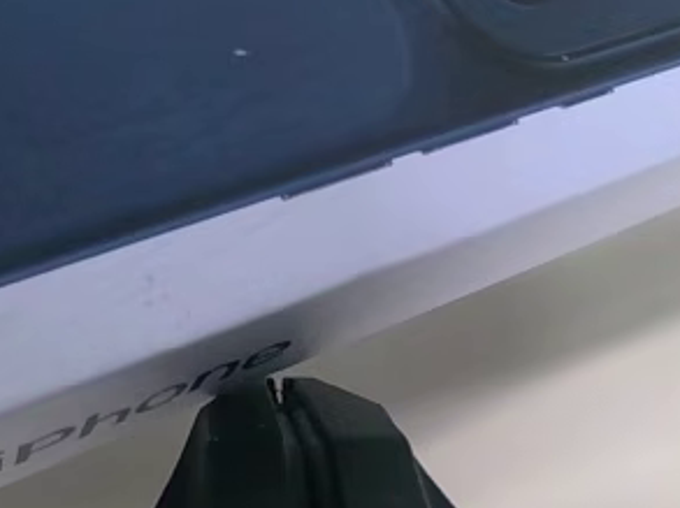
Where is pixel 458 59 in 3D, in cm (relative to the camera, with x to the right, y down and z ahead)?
(1.1, -1.9, 9.3)

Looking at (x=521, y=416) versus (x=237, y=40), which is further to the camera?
(x=521, y=416)

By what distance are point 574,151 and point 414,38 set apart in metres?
0.02

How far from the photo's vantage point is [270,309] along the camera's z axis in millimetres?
78

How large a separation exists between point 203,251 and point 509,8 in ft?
0.14

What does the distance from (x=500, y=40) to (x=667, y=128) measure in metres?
0.02

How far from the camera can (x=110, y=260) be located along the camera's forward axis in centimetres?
7.4

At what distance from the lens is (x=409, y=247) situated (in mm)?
85

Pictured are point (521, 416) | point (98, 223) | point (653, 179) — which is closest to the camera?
point (98, 223)

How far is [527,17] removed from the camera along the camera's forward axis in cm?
9.8

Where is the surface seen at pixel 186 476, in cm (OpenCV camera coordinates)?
(-1.3, 1.9, 7.5)

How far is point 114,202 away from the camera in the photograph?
0.08 meters

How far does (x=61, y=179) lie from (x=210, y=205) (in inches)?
0.50

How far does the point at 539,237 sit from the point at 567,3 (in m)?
0.02

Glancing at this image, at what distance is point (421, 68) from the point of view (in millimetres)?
91

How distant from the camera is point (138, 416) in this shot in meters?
0.09

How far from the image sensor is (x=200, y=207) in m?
0.08

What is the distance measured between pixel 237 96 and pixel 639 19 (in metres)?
0.05

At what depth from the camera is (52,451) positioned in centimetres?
8.7

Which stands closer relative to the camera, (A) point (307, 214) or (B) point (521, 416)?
(A) point (307, 214)

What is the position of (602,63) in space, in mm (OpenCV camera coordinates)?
(26, -19, 100)

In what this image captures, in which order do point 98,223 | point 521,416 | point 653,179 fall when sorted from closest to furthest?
point 98,223
point 653,179
point 521,416
